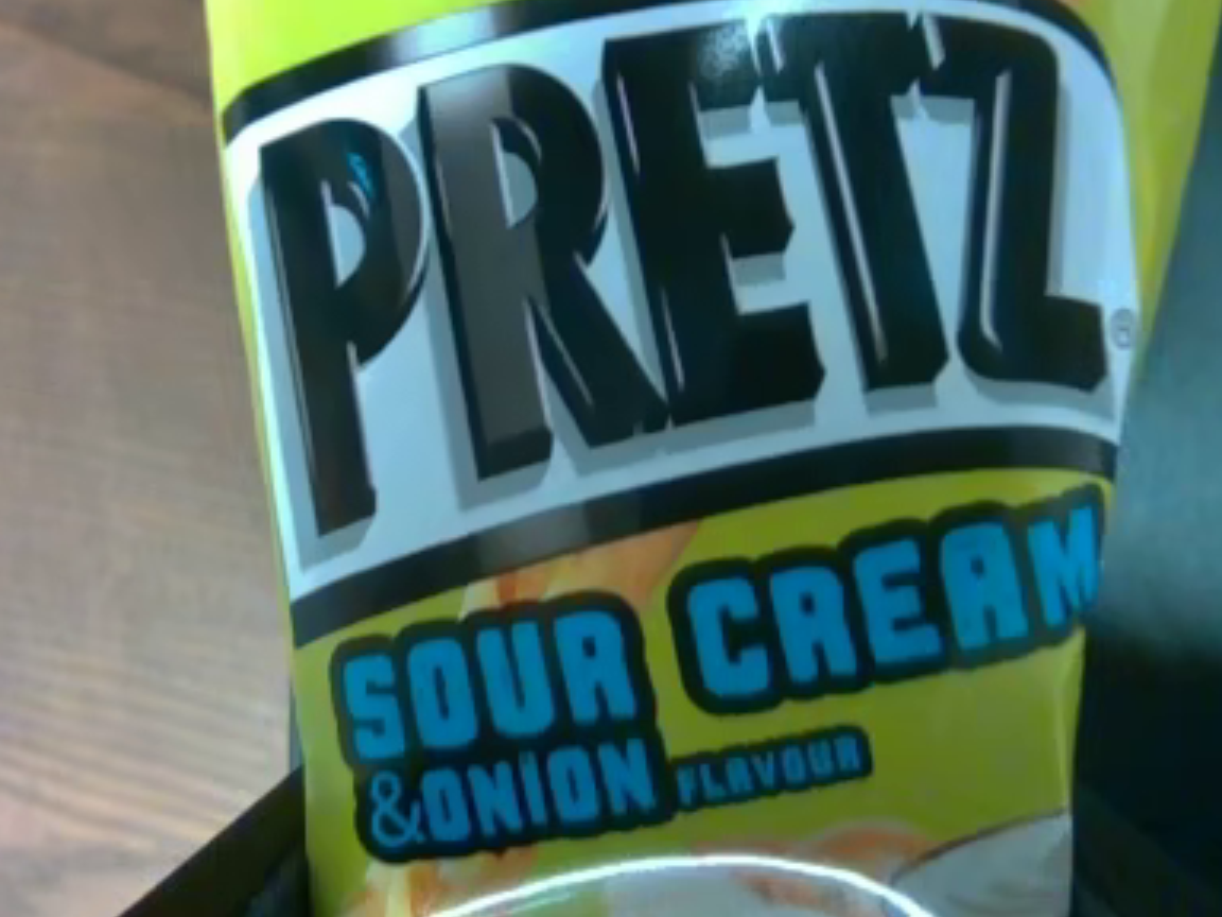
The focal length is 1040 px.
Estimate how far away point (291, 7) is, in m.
0.066
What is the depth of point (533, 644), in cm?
6.3
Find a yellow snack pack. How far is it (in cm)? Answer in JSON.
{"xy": [704, 144], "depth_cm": 6.2}
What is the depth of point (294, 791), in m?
0.081
